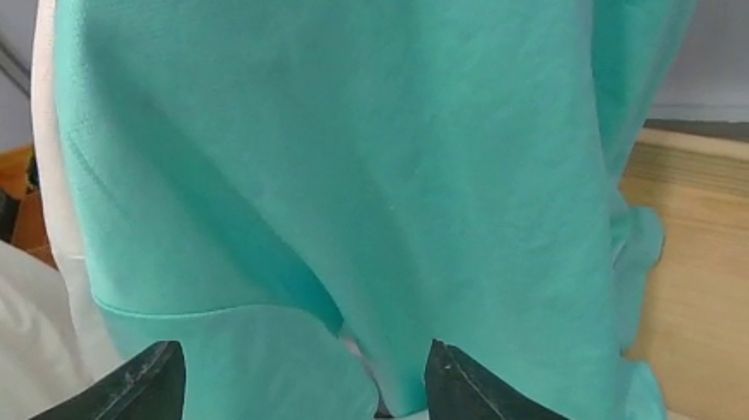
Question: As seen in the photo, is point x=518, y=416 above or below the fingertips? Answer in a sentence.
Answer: In the photo, point x=518, y=416 is below the fingertips.

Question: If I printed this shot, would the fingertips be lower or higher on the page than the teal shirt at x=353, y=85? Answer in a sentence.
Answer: The fingertips are lower in the shot.

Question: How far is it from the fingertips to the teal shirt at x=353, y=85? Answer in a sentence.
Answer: The fingertips are 127 mm from the teal shirt.

